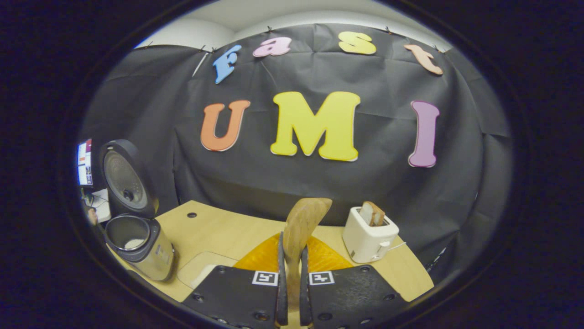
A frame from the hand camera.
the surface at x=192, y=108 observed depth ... 658mm
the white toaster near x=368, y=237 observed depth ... 340mm
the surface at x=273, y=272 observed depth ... 60mm
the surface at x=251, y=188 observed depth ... 651mm
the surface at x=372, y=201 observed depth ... 533mm
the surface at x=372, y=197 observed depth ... 528mm
